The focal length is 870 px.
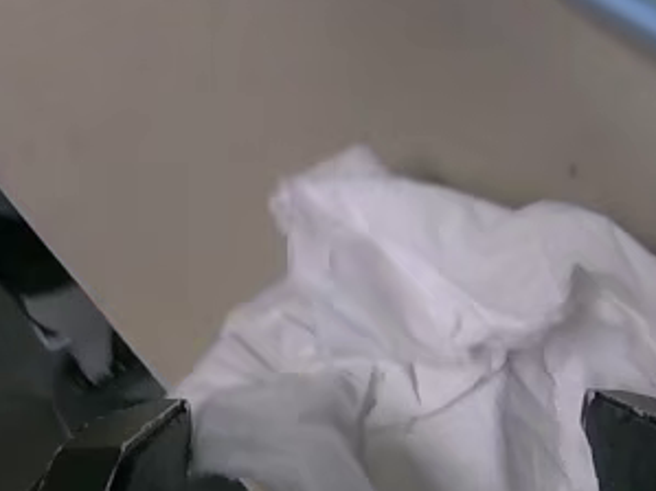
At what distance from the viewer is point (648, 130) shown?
0.12 meters

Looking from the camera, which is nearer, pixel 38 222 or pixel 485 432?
pixel 485 432

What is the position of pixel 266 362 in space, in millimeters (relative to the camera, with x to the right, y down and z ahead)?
(-8, 15, 111)

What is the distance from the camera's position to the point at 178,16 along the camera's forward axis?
0.13 meters

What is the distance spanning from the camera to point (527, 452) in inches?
4.07

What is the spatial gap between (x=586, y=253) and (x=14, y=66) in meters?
0.09

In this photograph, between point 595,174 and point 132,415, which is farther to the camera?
point 595,174

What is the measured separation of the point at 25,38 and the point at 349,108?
0.180ft

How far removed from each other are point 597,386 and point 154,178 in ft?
0.23

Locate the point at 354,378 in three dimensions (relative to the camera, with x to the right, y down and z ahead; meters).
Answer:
(0.003, 0.017, 0.108)

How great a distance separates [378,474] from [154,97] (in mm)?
67

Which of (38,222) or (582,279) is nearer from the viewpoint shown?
(582,279)

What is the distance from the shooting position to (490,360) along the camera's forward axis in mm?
105

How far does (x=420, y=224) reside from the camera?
0.361ft

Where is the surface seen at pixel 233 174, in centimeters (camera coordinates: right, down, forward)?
(-1.4, -1.0, 12.8)

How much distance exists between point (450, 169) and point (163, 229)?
0.04m

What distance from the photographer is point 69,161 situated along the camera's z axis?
13.5 centimetres

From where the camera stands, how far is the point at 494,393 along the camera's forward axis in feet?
0.34

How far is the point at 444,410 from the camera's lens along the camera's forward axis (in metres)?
0.10

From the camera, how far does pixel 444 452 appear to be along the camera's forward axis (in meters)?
0.10

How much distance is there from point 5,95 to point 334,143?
55mm
